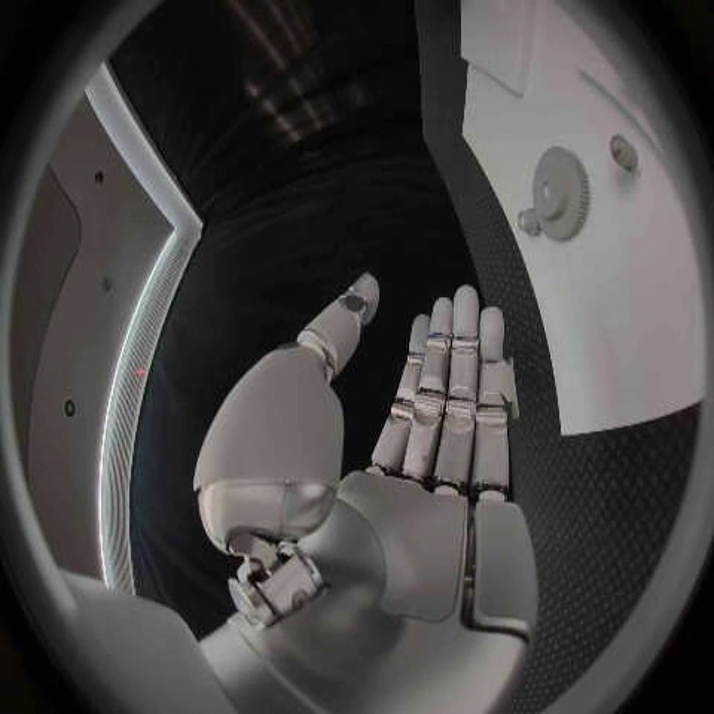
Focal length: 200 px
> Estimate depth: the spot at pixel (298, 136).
877 mm
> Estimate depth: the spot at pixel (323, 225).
840 mm
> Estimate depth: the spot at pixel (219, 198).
1076 mm
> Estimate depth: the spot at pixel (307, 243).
836 mm
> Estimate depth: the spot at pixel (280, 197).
970 mm
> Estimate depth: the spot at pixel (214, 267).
979 mm
